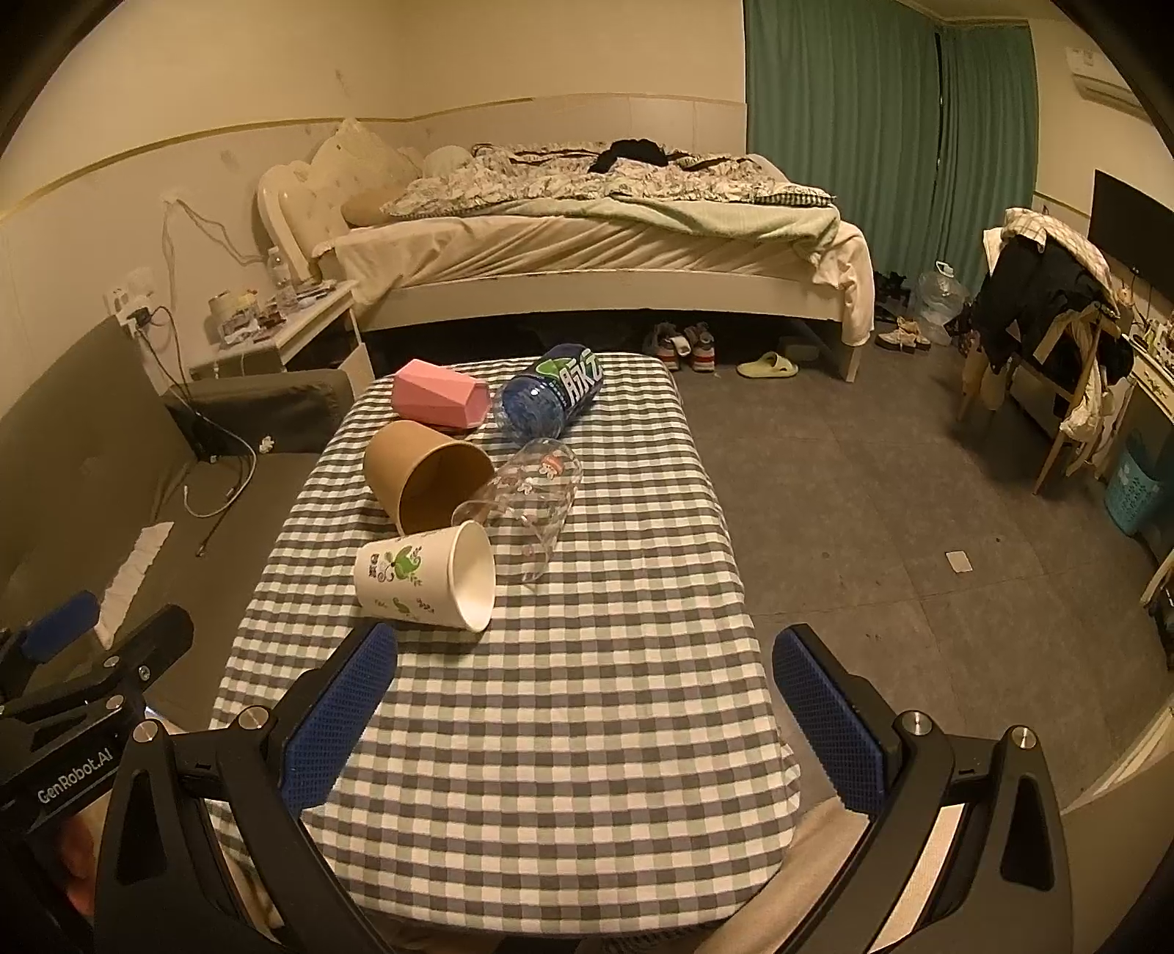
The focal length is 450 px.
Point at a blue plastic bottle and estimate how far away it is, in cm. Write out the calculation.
Pixel: (552, 392)
Endpoints: (529, 366), (570, 421)
Span in pixels = √((570 − 529)² + (421 − 366)²) = 69 px
Physical span ≈ 6.6 cm
Distance from the camera = focal length × physical span / span in pixels = 450 × 6.6 / 69 = 43.0 cm
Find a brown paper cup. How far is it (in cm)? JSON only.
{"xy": [413, 455], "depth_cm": 29.6}
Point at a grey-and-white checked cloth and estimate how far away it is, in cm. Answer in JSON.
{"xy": [585, 766], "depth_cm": 22.1}
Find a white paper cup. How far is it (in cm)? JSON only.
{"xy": [434, 577], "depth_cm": 25.0}
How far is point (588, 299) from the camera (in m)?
1.357
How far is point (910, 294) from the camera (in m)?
2.245
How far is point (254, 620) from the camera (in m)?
0.285
